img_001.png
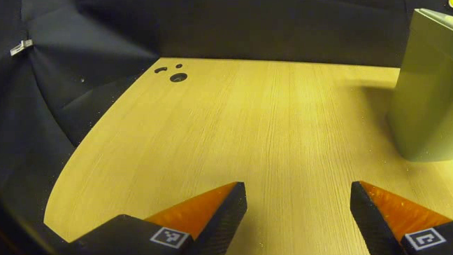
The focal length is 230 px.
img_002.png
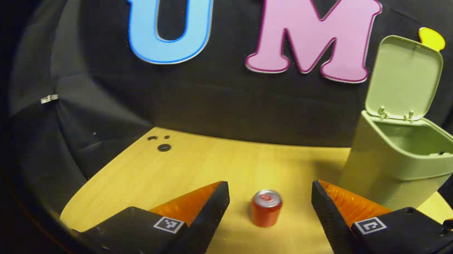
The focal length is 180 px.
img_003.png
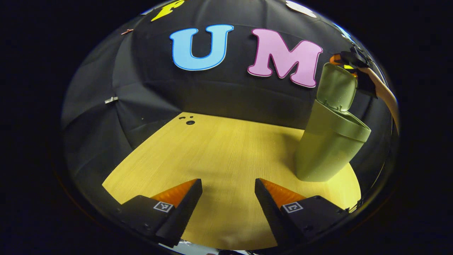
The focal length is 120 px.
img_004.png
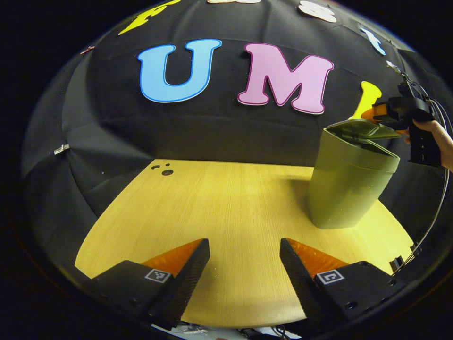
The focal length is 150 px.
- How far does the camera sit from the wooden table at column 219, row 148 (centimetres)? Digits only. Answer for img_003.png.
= 47.8
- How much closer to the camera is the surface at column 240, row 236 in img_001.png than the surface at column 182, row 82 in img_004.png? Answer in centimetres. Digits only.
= 16.6
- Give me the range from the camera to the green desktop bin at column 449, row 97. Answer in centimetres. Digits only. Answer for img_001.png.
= 19.0
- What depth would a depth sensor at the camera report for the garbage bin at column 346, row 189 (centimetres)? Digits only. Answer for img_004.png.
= 25.7
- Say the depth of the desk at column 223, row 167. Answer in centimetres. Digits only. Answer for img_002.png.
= 55.5
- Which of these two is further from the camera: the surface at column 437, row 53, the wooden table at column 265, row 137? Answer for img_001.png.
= wooden table at column 265, row 137
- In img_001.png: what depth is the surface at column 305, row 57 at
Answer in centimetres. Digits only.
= 60.7
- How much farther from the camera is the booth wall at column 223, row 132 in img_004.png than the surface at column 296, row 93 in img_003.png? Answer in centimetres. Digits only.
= 14.9
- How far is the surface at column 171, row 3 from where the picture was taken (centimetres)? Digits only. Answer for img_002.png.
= 37.9
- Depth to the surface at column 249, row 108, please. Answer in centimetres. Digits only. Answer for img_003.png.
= 60.8
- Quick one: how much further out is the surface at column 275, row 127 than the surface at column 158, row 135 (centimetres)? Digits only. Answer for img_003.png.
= 15.2
